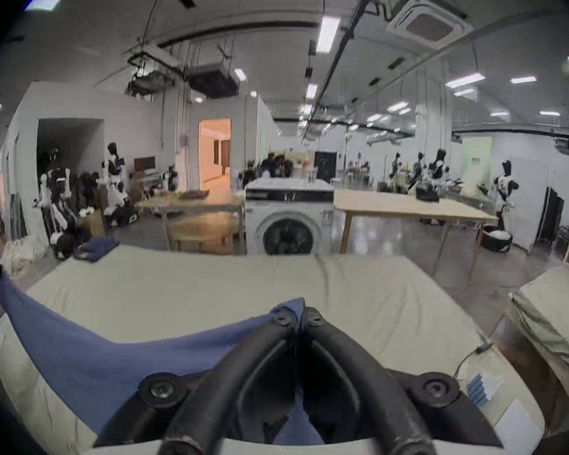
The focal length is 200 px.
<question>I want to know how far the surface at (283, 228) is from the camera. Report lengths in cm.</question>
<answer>around 131.9 cm</answer>
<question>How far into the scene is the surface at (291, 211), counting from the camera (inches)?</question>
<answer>around 49.1 in</answer>
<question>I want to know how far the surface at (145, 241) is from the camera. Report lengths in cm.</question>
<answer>around 238.4 cm</answer>
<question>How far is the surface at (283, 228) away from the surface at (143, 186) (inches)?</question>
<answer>around 161.8 in</answer>
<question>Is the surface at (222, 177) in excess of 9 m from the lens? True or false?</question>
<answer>false</answer>
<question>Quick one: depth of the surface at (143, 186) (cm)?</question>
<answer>around 367.8 cm</answer>
